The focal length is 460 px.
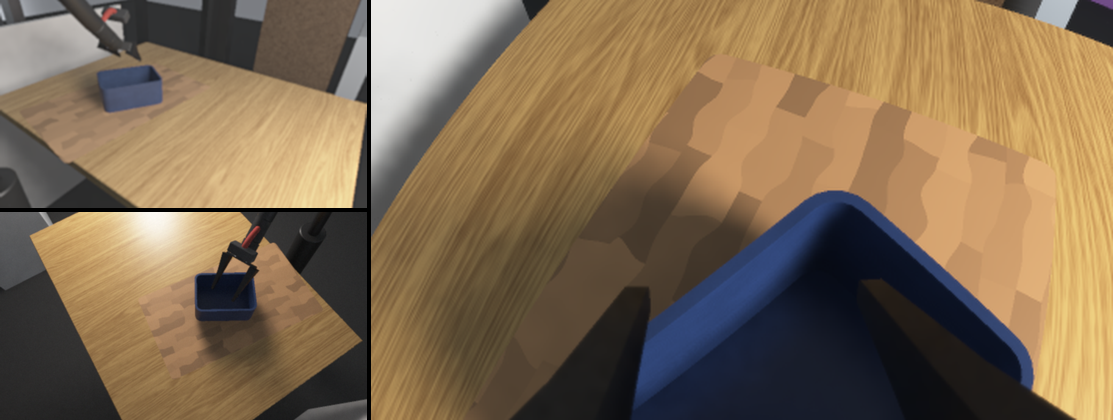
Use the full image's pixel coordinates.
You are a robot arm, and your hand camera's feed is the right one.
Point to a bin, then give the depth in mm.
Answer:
(788, 405), 222 mm

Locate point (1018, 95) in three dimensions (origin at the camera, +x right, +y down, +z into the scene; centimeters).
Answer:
(23.6, -9.4, 33.7)

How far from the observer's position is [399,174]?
0.47 meters

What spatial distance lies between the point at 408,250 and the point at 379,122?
268 millimetres

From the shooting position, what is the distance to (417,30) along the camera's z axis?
435mm

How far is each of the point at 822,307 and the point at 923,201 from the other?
100 millimetres

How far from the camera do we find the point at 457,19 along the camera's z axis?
495 millimetres

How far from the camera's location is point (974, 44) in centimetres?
37.2

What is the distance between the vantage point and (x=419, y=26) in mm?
436

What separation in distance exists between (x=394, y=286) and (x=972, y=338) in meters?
0.35

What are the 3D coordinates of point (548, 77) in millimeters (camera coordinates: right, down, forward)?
(-166, -113, 361)

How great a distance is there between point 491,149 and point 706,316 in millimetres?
238

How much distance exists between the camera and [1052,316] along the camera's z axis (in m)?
0.24

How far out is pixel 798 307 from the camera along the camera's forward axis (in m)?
0.25

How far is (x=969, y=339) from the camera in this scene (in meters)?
0.18
